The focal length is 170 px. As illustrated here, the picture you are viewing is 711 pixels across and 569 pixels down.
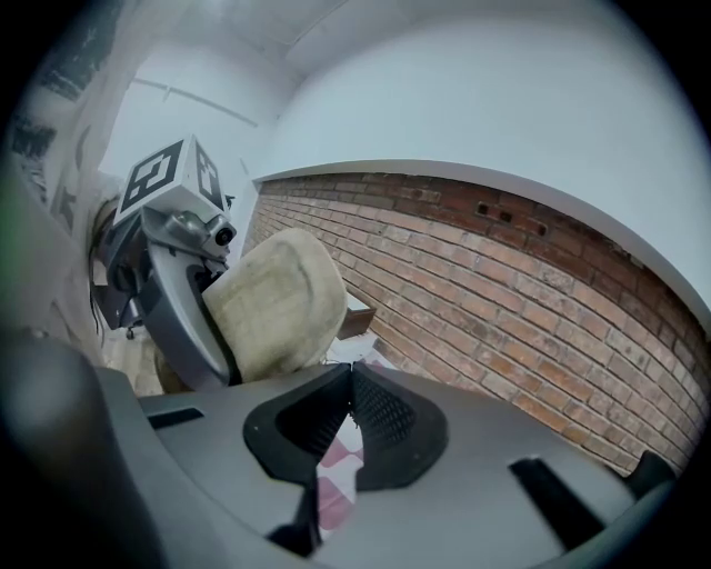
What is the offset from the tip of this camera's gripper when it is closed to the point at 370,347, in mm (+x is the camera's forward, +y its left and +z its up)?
(457, -55, -172)

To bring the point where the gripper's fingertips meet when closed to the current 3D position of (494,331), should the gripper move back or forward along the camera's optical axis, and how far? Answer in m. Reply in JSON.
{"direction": "forward", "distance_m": 0.292}

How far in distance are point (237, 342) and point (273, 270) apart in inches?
1.75

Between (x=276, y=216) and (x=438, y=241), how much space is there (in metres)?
1.383

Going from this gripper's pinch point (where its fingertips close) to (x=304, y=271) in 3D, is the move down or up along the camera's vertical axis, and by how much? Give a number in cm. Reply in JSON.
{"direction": "up", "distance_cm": 5.9}

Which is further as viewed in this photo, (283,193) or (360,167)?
(283,193)

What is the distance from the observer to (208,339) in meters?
0.066

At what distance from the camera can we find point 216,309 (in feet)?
0.267

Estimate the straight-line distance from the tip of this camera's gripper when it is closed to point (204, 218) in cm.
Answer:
16.1

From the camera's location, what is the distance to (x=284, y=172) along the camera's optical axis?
43.79 inches

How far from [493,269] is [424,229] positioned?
0.868 ft

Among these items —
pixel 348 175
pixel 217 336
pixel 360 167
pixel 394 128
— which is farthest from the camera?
pixel 348 175

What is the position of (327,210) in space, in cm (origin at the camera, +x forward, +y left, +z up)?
(91.5, 16.9, 41.6)

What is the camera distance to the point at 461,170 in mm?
392

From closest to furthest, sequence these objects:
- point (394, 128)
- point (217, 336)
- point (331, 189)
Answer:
point (217, 336), point (394, 128), point (331, 189)

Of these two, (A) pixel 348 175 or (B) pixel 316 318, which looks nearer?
(B) pixel 316 318

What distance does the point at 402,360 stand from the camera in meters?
0.562

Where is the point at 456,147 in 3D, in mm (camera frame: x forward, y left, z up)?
(367, -289, 394)

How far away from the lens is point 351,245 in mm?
770

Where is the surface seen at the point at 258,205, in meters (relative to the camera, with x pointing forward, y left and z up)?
(1.771, 1.196, 0.948)

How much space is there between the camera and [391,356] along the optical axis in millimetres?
591

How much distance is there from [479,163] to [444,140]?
0.463 feet

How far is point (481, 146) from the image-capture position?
32.1 centimetres

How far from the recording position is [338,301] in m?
0.086

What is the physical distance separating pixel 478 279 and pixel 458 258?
9.1 centimetres

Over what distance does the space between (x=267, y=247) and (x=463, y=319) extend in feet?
1.794

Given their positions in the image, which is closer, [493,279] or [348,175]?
[493,279]
